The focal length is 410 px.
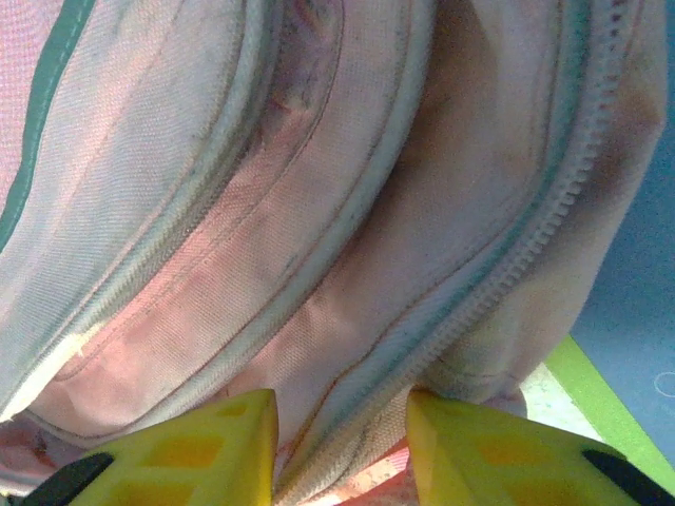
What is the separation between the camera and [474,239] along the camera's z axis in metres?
0.077

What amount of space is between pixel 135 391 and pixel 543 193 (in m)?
0.117

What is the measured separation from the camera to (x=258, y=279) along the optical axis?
9.9cm

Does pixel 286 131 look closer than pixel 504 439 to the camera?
No

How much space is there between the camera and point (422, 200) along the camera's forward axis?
0.290 ft

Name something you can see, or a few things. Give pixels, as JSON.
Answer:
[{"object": "student bag", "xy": [348, 349]}]

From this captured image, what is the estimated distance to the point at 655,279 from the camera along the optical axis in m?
0.096

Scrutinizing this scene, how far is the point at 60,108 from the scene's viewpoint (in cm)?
9.8

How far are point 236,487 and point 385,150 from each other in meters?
0.066

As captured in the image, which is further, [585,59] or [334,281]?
[334,281]

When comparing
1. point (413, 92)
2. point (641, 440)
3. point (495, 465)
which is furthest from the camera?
point (641, 440)

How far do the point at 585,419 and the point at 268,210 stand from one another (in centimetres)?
10.1

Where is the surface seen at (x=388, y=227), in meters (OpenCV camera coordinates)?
(0.011, -0.007, 0.093)

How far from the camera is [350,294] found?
0.319 feet

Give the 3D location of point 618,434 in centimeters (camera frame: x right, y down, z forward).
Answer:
(7.4, 4.7, 10.8)

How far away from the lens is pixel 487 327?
0.079m

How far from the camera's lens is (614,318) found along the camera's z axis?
4.02 inches
